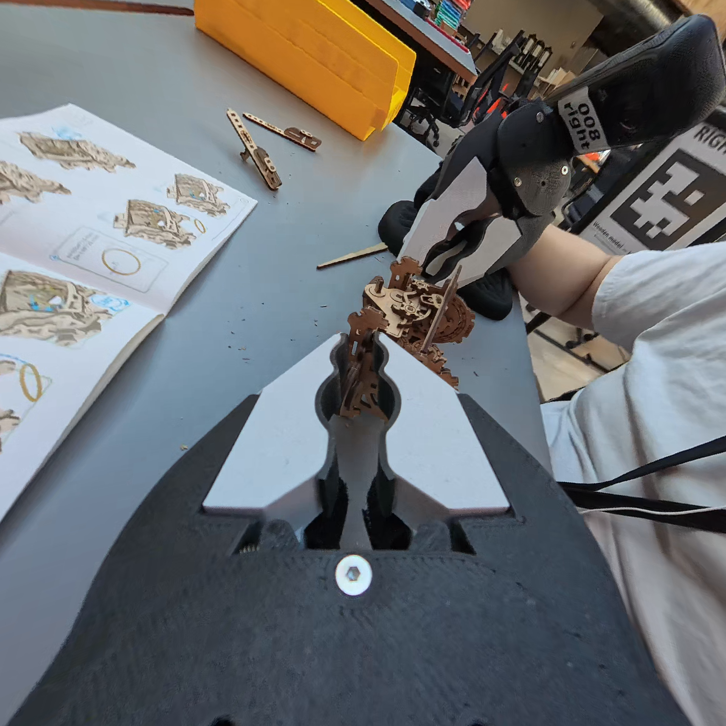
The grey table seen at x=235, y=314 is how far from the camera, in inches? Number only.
7.6
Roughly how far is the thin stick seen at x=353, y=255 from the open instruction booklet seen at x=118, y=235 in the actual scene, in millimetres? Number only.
174
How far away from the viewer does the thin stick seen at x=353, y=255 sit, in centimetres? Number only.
28.5
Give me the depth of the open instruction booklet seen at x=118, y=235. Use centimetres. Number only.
17.6
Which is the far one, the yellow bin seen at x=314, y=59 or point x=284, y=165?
yellow bin seen at x=314, y=59
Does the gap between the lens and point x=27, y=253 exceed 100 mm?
yes
